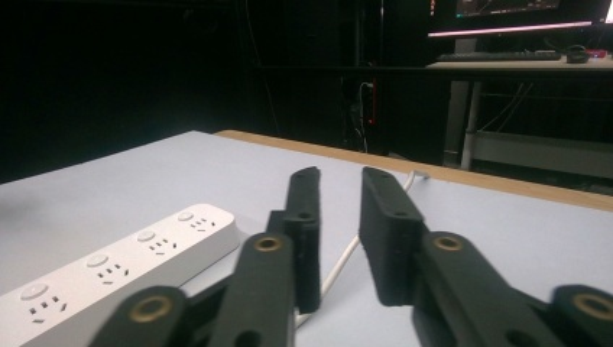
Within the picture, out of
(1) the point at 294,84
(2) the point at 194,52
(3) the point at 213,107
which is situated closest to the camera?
(2) the point at 194,52

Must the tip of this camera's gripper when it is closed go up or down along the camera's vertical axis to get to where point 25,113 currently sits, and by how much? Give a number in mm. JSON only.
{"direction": "up", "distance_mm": 176}

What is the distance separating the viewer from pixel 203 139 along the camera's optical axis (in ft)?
2.328

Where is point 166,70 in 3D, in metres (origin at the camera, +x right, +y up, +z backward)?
(-0.553, 0.410, -1.245)

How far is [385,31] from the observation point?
2.085 meters

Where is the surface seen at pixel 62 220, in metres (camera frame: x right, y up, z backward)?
(-0.305, -0.059, -0.391)

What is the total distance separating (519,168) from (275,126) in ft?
4.221

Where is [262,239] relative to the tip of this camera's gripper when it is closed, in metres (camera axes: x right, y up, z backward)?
(-0.019, -0.008, 0.041)

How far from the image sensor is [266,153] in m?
0.593

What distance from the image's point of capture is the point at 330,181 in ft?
1.511

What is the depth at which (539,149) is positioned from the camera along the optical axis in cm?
147.8

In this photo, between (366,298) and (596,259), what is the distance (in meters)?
0.212

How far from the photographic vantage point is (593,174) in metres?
1.330

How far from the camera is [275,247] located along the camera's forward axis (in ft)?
0.226

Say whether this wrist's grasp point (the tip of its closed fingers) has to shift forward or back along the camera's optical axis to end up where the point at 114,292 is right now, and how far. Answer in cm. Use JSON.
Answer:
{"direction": "forward", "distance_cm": 11.7}

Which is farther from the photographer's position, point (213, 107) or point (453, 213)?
point (213, 107)

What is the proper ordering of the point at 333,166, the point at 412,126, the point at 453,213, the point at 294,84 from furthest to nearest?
the point at 412,126 > the point at 294,84 > the point at 333,166 > the point at 453,213

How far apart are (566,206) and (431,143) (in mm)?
1653

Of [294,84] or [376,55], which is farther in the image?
[376,55]

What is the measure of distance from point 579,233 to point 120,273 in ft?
1.391

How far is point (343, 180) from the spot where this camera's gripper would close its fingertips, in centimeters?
35.3

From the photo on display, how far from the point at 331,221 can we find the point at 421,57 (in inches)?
73.62

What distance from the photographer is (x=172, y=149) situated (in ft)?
2.137

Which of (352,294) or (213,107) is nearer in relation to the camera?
(352,294)

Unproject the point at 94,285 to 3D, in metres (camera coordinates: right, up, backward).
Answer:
(-0.159, -0.085, -0.234)

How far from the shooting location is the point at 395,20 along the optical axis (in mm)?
2005

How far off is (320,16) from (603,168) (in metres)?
1.434
